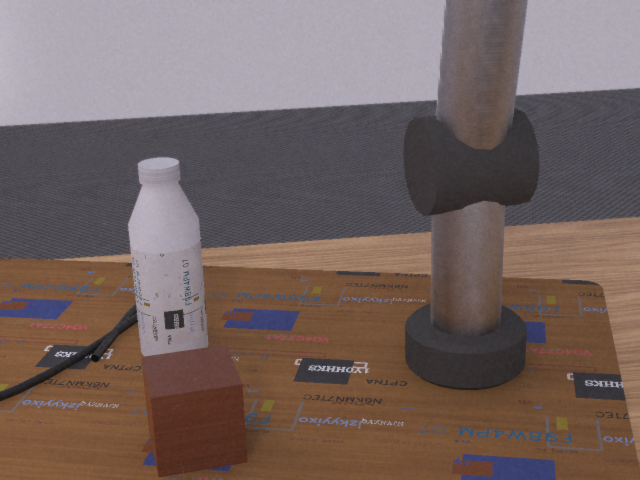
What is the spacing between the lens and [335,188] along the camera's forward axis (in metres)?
4.04

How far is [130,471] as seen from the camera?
652mm

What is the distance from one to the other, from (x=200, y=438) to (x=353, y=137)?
13.580 ft

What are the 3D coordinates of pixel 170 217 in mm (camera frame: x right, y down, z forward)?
(-109, -16, 754)

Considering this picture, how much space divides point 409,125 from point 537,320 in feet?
0.72

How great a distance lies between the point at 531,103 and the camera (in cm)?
523.5

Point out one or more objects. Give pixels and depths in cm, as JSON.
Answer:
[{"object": "block", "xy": [194, 410], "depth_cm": 63.5}]

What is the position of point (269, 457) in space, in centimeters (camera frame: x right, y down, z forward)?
(-3.2, 13.9, 66.3)

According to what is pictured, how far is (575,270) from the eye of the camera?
0.94m

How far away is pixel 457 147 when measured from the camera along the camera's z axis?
0.68 meters

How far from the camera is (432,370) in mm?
737

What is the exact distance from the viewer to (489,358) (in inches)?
28.49

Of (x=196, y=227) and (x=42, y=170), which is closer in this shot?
(x=196, y=227)

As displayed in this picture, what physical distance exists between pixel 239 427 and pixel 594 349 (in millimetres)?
297

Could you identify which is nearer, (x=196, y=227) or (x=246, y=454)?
(x=246, y=454)

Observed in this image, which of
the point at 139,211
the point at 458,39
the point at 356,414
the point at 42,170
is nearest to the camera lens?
the point at 458,39

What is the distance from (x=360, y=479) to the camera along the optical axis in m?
0.64

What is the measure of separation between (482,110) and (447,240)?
9.8cm
